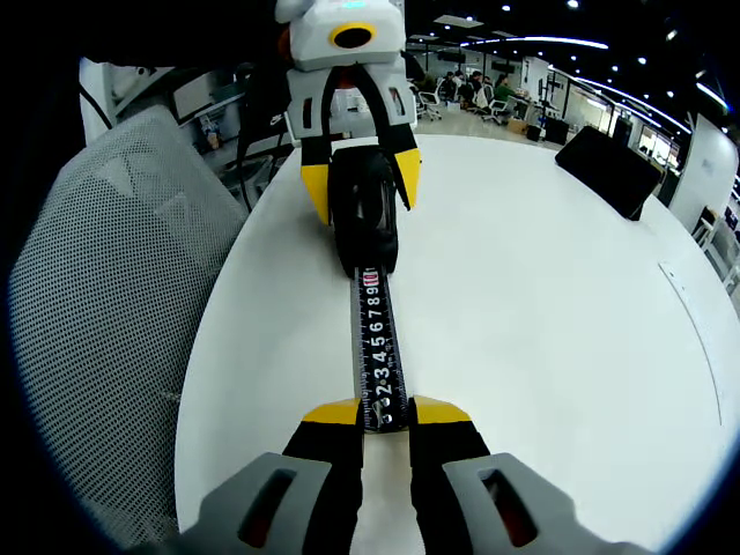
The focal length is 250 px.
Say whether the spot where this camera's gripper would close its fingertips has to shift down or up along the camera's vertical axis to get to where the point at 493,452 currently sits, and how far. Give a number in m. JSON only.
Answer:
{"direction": "down", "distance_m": 0.031}

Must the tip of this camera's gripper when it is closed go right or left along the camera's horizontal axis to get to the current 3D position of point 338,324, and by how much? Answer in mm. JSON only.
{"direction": "left", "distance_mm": 31}

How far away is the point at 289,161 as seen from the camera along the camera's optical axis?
0.40m

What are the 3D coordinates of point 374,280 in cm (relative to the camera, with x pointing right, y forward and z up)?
(-0.3, 17.0, 0.2)

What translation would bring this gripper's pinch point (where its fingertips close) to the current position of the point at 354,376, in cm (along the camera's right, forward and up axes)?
(-1.8, 1.3, 0.7)

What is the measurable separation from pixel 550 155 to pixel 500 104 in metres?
4.54

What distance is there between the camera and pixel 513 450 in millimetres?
99

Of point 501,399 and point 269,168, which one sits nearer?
point 501,399

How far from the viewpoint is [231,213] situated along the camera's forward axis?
0.833 feet

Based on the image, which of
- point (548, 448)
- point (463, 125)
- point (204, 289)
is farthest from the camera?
point (463, 125)

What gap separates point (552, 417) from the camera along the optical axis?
10.6 cm

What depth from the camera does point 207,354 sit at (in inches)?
5.81

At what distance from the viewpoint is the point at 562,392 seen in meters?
0.12

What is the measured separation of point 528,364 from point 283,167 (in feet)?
1.47

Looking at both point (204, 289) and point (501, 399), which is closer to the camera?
point (501, 399)

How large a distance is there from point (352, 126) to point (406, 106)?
2.914 feet

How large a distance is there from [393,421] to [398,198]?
0.23m

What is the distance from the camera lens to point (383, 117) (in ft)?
0.52

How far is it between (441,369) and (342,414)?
2.89 inches

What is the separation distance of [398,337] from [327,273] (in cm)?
8.0

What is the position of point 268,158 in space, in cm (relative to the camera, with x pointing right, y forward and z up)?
(-69.5, 130.4, 79.3)

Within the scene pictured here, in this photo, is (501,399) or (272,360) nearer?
(501,399)

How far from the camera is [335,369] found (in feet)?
0.47

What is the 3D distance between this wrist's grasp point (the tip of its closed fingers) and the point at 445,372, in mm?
39

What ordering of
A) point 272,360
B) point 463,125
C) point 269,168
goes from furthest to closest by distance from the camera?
point 463,125 → point 269,168 → point 272,360

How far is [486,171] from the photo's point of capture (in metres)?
0.33

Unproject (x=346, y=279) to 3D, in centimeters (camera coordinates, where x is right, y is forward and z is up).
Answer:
(-2.5, 19.1, 0.3)
